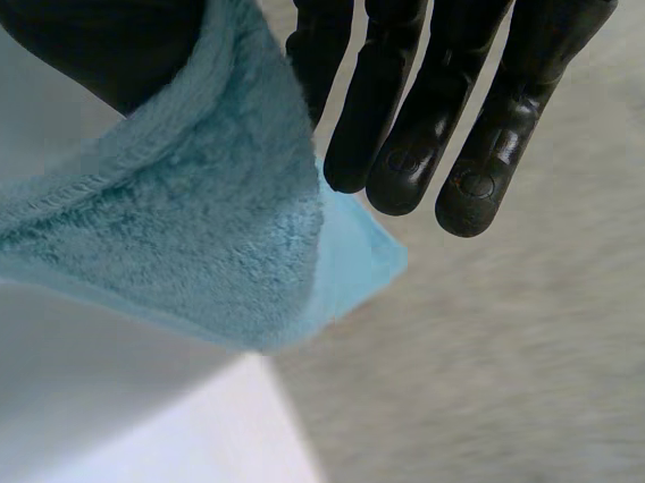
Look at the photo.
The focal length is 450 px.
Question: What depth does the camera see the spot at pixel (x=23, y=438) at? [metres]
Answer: 0.330 m

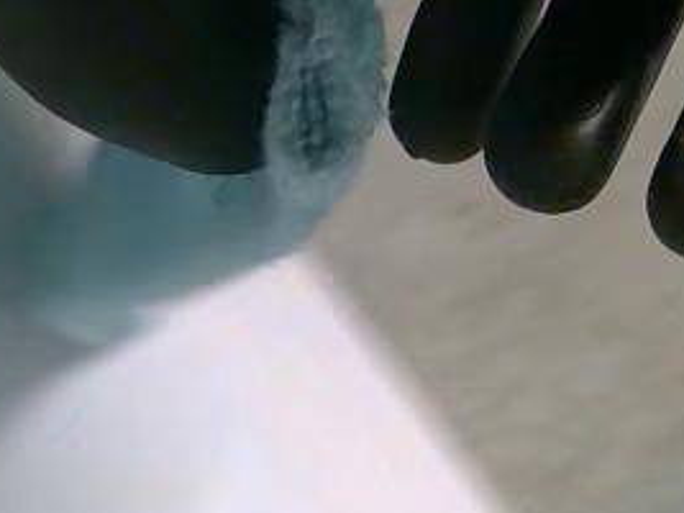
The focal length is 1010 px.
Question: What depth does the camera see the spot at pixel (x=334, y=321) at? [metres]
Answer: 0.673 m

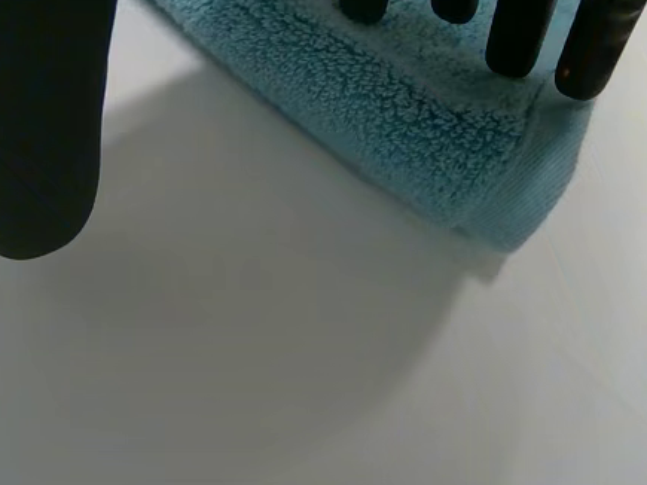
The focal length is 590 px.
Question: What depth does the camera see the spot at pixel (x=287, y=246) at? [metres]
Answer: 0.136 m

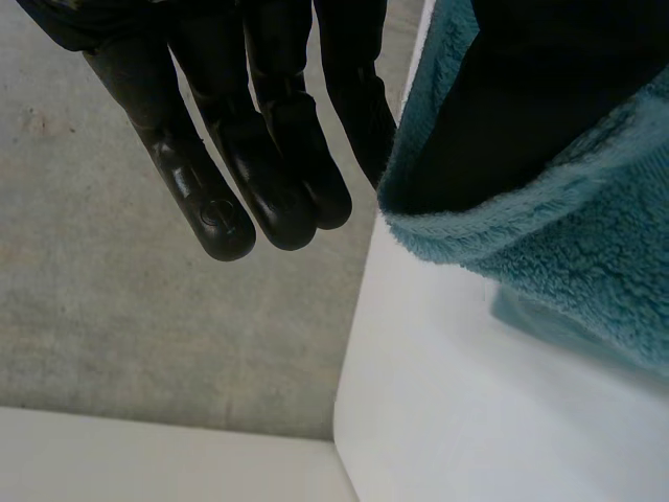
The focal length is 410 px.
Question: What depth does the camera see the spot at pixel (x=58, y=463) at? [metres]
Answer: 0.391 m

